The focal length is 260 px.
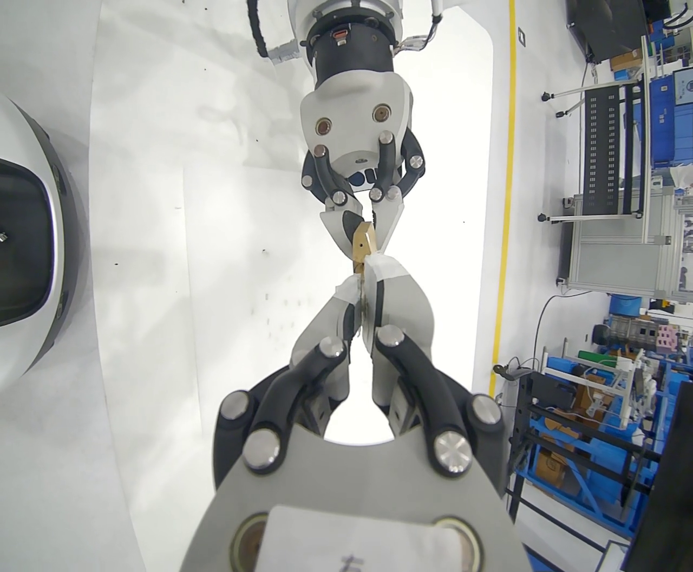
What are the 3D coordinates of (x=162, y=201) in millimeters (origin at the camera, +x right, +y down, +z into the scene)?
(-178, -74, 237)

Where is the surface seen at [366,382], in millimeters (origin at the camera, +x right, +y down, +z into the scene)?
(28, 158, 390)

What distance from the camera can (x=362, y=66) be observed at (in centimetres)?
16.4

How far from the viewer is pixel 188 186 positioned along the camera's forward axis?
0.246 m

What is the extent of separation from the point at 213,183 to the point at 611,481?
3.404 meters

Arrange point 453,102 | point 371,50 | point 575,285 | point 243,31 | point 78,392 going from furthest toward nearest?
1. point 575,285
2. point 78,392
3. point 453,102
4. point 243,31
5. point 371,50

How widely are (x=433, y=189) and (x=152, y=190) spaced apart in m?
0.389

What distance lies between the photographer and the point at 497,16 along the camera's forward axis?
1.852m

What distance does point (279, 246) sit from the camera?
0.978 feet

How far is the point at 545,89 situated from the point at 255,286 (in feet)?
11.418

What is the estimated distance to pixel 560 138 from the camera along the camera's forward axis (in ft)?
8.633

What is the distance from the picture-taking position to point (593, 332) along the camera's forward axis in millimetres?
3972

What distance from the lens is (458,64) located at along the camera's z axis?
1.424 feet

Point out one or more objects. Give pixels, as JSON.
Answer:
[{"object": "brass padlock", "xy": [362, 239]}]

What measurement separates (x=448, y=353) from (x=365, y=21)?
0.499 meters

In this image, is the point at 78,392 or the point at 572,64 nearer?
the point at 78,392

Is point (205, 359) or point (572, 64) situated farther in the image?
point (572, 64)

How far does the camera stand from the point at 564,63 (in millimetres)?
2702
